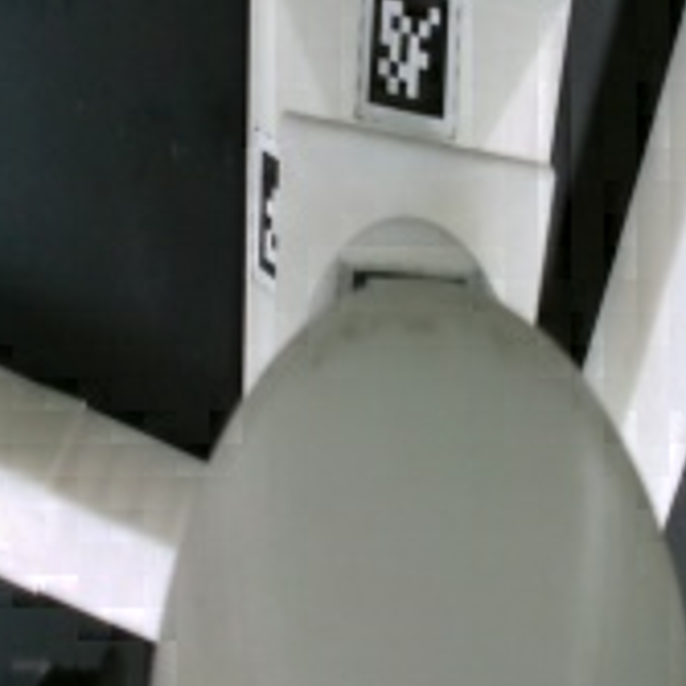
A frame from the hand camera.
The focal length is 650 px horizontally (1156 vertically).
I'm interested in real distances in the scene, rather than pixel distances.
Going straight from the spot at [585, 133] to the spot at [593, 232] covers 1.8 cm.
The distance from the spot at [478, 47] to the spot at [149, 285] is 10.6 cm.
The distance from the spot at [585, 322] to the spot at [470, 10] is 7.2 cm.
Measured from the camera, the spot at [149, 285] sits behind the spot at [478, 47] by 3.7 cm.
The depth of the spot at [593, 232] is 19.5 cm.
